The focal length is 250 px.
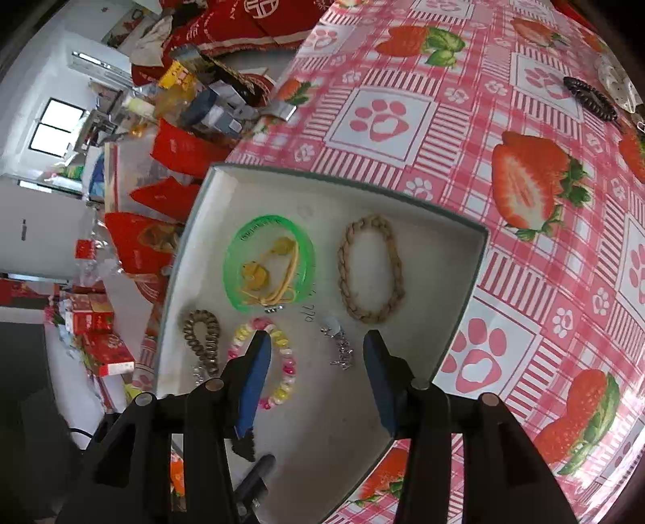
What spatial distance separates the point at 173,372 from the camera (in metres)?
0.222

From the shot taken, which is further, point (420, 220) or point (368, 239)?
point (368, 239)

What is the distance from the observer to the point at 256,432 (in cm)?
17.8

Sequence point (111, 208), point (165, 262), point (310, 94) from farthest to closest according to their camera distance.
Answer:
point (111, 208), point (165, 262), point (310, 94)

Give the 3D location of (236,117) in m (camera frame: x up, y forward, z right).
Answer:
(0.197, 0.254, -0.100)

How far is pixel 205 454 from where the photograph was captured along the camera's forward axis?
4.7 centimetres

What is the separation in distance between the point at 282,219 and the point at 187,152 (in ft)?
1.128

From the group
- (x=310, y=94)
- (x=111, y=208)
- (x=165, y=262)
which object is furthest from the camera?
(x=111, y=208)

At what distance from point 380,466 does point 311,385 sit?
0.273 feet

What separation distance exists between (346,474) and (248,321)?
0.142 metres

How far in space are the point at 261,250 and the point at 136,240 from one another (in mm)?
367

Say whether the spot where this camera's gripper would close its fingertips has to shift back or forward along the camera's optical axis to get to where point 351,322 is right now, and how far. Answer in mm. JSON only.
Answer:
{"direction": "forward", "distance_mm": 23}

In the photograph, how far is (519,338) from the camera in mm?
107

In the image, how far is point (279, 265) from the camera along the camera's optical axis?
6.96 inches

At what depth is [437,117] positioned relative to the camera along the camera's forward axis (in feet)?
0.451

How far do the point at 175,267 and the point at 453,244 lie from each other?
0.215m

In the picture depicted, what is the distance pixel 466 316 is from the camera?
0.411 ft

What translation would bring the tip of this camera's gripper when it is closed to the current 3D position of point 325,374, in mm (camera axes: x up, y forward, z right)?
(-30, 27, 5)

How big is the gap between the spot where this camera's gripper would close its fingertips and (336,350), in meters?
0.030

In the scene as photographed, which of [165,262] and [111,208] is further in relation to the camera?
[111,208]

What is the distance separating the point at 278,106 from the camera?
201 mm

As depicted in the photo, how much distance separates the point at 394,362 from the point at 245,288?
0.129 m

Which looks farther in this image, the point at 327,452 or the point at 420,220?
the point at 327,452

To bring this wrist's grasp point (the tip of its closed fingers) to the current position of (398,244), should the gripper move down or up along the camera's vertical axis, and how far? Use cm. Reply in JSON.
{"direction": "up", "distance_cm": 5.5}

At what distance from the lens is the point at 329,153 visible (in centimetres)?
17.6

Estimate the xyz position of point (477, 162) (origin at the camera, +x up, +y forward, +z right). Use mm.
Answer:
(74, 125, 106)

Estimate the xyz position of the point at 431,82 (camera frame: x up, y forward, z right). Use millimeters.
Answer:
(157, 139, 94)
